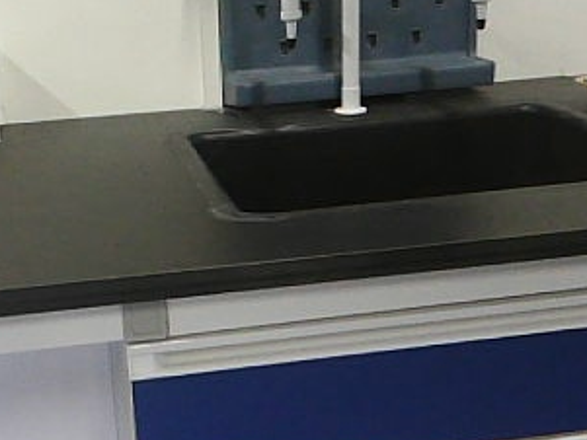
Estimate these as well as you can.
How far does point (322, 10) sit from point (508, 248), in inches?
29.2 in
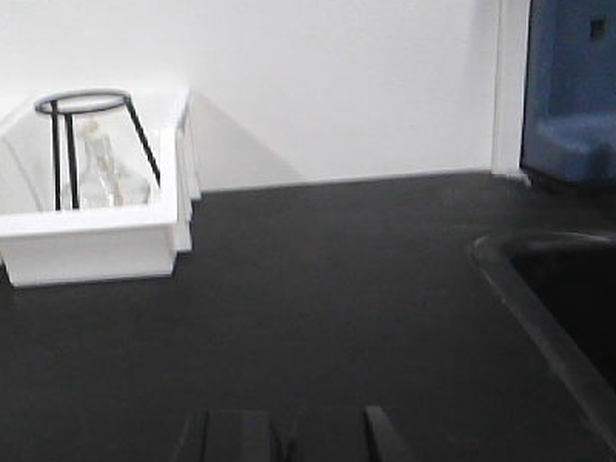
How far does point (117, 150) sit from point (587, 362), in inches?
16.9 in
